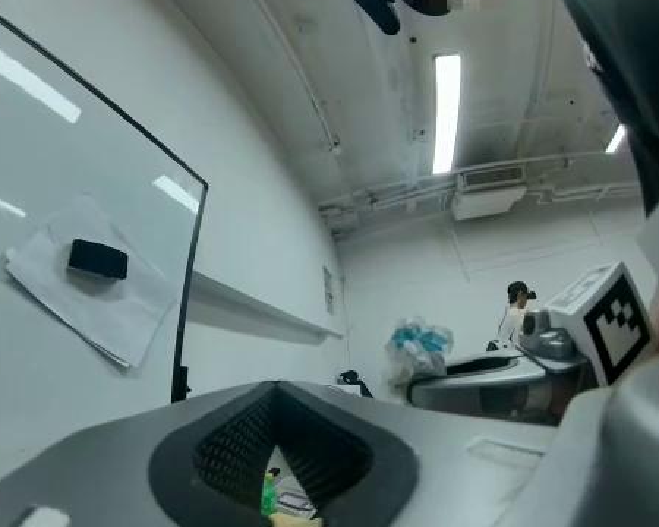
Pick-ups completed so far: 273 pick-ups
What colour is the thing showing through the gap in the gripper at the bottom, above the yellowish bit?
green
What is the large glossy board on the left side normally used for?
writing and drawing with markers
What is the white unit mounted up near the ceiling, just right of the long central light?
an air conditioner
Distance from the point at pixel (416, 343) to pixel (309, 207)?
2.62 meters
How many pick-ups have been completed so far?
273 pick-ups
